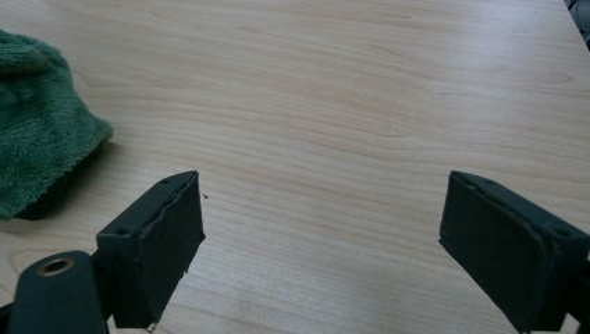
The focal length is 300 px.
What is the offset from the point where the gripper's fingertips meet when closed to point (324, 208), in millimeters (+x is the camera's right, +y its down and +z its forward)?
(6, 14, 39)

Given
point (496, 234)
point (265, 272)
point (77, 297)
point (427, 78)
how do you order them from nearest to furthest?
point (77, 297) → point (496, 234) → point (265, 272) → point (427, 78)

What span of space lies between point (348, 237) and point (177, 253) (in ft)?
0.28

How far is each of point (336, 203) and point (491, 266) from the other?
8.3 centimetres

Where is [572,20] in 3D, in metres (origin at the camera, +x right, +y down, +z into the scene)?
(0.241, -0.127, 0.262)

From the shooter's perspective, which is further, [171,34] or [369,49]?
[171,34]

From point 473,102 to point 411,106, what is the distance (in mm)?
42

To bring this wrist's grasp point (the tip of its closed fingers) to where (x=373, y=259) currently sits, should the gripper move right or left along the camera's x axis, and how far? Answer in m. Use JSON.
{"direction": "right", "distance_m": 0.026}

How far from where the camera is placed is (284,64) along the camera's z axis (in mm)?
228

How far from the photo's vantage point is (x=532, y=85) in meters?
0.21

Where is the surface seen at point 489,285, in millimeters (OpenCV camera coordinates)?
(49, 30, 76)

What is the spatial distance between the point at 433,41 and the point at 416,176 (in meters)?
0.14

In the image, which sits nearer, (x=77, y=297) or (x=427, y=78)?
(x=77, y=297)

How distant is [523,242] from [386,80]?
170 millimetres

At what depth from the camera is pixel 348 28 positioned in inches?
10.20

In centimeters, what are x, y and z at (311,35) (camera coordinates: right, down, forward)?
(1.4, -11.0, 25.4)

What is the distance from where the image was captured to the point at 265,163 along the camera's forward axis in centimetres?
17.0

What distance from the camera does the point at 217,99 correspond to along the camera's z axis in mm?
205

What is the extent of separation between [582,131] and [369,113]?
12.6 cm

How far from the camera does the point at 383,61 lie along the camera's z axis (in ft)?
0.75

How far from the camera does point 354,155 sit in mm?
172

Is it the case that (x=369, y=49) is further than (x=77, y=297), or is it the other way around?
(x=369, y=49)

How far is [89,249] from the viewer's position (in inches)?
5.45

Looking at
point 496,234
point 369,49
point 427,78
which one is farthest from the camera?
point 369,49

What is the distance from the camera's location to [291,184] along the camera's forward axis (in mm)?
161

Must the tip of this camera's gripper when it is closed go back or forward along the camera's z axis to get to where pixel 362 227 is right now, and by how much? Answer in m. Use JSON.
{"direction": "forward", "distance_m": 0.032}

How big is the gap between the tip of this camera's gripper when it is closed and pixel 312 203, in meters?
0.04
